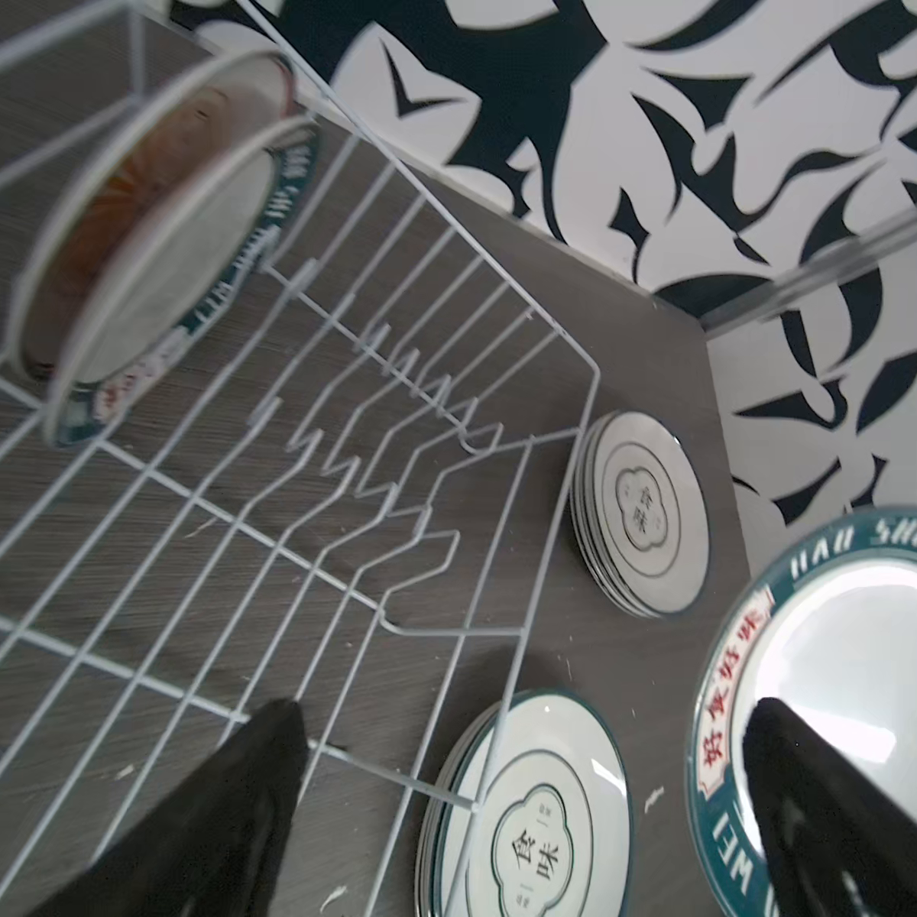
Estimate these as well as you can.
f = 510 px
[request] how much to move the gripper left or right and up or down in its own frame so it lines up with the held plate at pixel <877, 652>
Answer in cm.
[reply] right 15.7 centimetres, then down 8.8 centimetres
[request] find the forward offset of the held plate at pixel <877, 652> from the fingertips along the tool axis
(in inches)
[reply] 3.8 inches
